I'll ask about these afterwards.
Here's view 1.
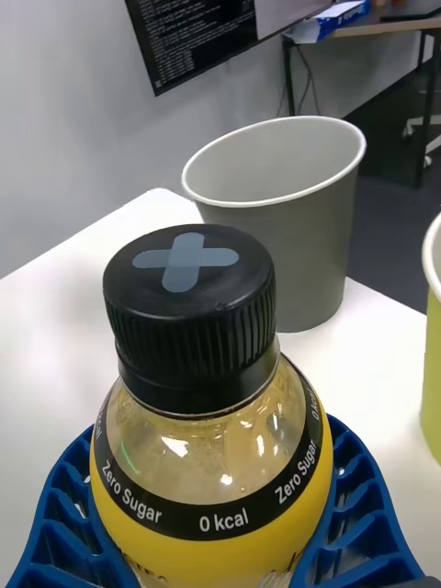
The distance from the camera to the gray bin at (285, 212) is 0.35 metres.
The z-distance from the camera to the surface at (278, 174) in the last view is 0.52 metres.
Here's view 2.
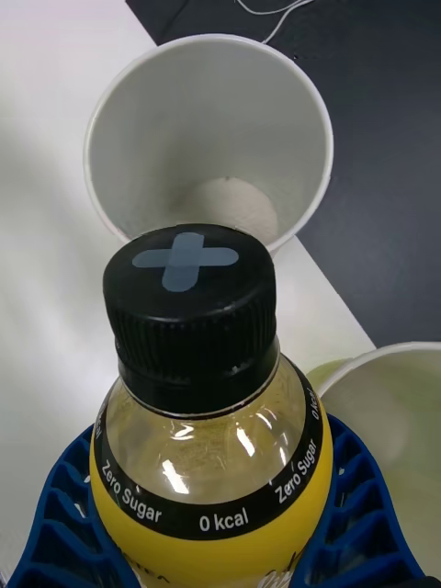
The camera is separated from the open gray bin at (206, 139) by 0.44 metres.
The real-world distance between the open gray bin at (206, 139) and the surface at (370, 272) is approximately 0.91 metres.
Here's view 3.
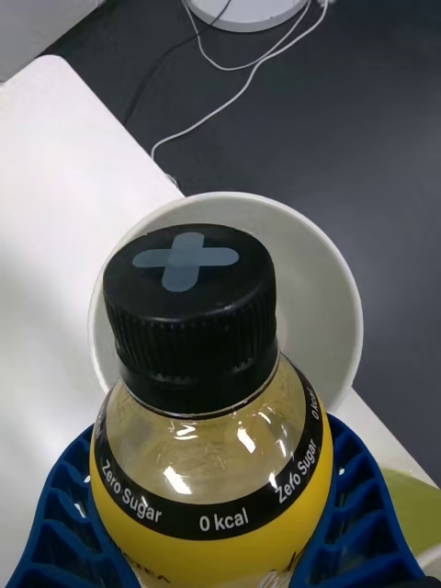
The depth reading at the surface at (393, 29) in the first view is 1.46 metres.
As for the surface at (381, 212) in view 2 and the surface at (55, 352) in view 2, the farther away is the surface at (381, 212) in view 2.
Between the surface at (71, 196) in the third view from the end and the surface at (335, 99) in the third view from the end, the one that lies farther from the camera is the surface at (335, 99) in the third view from the end.
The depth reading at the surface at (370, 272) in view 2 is 1.18 metres.
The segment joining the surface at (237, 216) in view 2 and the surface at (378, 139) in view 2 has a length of 1.00 metres.
